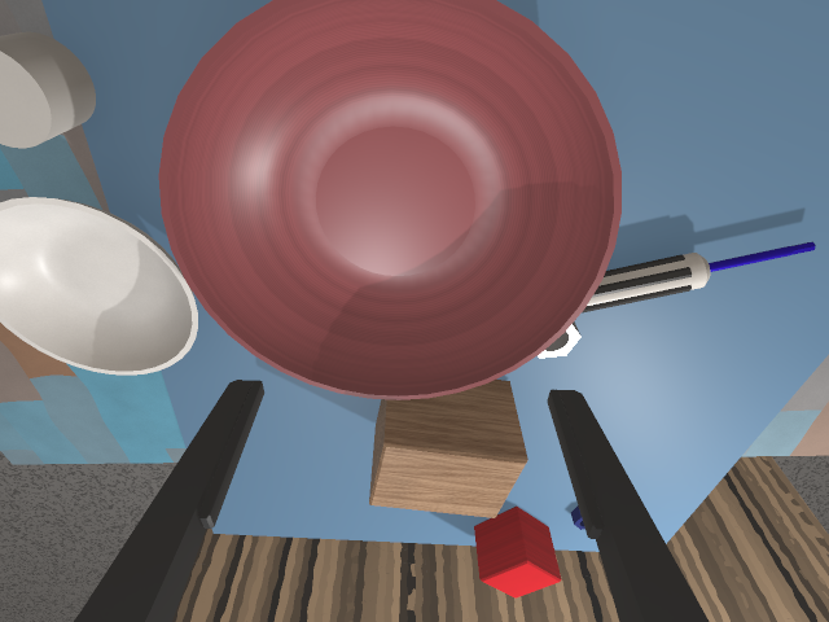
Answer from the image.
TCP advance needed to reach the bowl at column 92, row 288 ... 0.125 metres
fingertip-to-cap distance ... 0.169 metres
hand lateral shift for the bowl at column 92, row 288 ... left: 0.168 metres
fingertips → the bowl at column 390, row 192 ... 0.126 metres
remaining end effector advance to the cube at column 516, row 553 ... 0.100 metres
